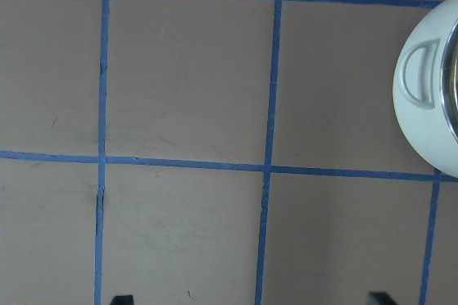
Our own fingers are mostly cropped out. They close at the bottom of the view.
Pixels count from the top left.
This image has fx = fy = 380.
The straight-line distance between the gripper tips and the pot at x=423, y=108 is 14.1 inches.
